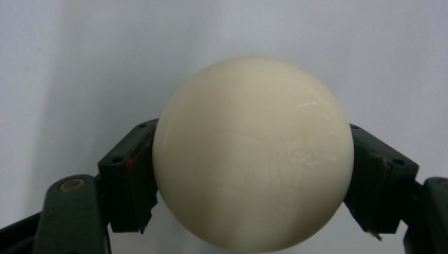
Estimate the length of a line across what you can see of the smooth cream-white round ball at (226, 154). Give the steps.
True size ≈ 6.4 cm
Edge pixels: (153, 154), (352, 154)
Apparent size = 352 − 153 = 199 px
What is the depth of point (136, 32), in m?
0.113
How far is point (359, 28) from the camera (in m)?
0.111
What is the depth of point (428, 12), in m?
0.110
